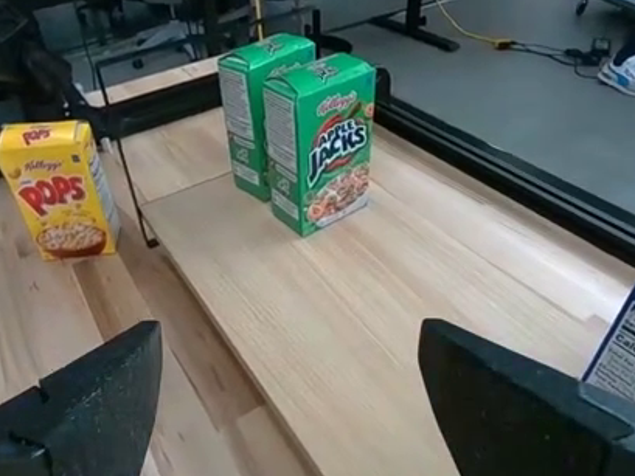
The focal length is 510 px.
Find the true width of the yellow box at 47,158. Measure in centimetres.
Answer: approximately 8.0cm
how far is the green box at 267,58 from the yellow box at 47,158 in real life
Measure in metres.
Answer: approximately 0.201m
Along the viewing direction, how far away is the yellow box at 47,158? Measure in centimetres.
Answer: approximately 42.6cm
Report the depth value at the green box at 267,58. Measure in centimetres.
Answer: approximately 39.1cm
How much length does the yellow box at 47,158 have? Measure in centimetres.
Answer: approximately 12.9cm
